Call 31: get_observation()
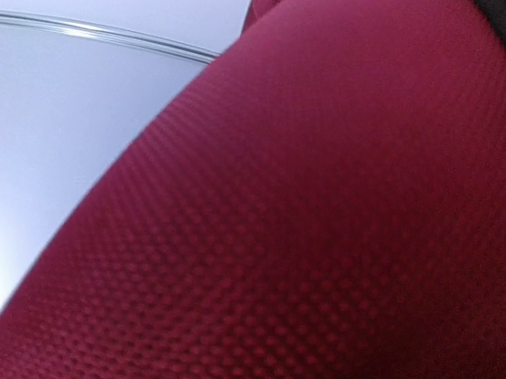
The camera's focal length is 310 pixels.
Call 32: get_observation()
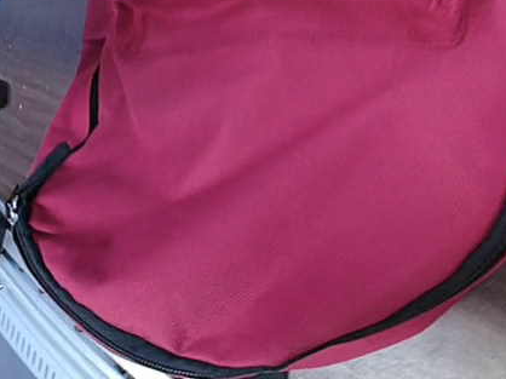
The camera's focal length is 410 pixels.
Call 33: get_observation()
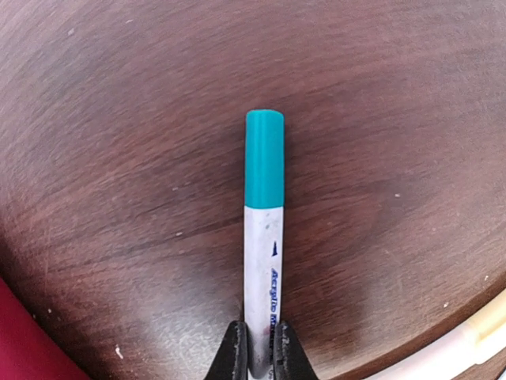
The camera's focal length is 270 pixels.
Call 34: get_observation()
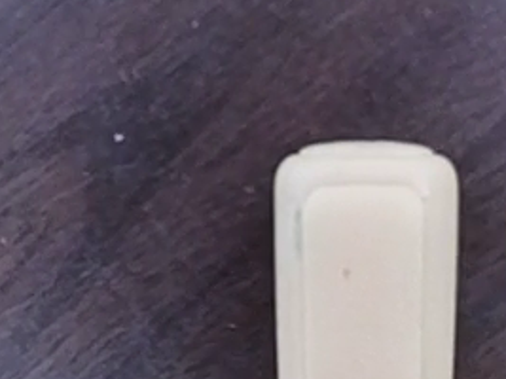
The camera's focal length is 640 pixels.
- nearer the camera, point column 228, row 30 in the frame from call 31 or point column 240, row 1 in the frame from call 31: point column 240, row 1 in the frame from call 31
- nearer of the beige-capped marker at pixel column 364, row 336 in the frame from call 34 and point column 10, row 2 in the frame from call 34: the beige-capped marker at pixel column 364, row 336 in the frame from call 34
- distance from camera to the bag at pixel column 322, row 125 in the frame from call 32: 18.7 centimeters
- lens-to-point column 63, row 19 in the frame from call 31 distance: 59.5 centimeters
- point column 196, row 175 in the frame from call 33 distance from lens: 9.4 centimeters
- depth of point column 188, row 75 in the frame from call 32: 23.1 centimeters
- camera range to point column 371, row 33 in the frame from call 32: 18.2 centimeters
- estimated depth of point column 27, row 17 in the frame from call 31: 55.9 centimeters
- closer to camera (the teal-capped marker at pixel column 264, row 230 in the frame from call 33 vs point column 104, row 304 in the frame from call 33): the teal-capped marker at pixel column 264, row 230 in the frame from call 33
